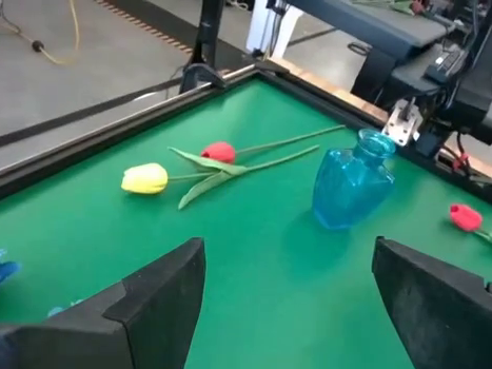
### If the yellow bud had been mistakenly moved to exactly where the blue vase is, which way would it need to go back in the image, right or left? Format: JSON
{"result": "left"}

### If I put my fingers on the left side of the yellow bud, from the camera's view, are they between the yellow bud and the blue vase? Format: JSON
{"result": "no"}

